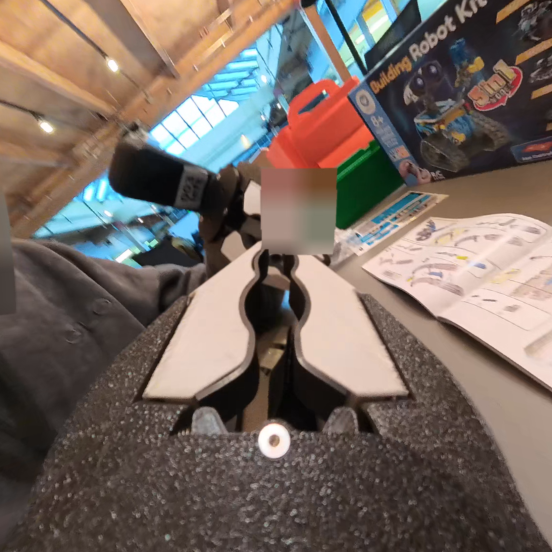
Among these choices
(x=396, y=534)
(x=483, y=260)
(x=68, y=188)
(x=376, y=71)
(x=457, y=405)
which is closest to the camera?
(x=396, y=534)

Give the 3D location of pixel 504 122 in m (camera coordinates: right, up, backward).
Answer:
(0.289, 0.195, -0.331)

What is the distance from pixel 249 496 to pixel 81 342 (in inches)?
14.89

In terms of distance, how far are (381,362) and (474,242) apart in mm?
263

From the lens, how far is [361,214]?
604 millimetres

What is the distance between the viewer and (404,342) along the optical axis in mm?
77

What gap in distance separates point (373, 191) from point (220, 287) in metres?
0.582

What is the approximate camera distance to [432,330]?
0.780ft

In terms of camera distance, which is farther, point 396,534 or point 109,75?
point 109,75

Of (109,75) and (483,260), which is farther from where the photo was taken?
(109,75)

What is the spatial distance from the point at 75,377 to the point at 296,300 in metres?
0.333

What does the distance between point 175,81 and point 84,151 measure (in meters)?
2.014

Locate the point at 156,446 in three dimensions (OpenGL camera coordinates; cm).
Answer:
(-2.3, -3.2, -5.2)

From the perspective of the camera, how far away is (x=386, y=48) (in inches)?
47.97

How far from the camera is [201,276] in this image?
1.565 ft

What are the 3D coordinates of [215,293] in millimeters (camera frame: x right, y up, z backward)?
(-22, -6, -96)

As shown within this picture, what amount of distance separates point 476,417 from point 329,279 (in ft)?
0.188

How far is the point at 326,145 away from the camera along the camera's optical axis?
2.501ft

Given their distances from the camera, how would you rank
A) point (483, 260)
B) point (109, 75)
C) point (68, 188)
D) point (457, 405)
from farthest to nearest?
1. point (68, 188)
2. point (109, 75)
3. point (483, 260)
4. point (457, 405)

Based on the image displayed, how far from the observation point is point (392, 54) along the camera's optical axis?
37.6 cm

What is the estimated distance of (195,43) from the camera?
4.540 m

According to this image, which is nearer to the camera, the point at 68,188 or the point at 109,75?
the point at 109,75

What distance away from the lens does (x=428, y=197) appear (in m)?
0.464
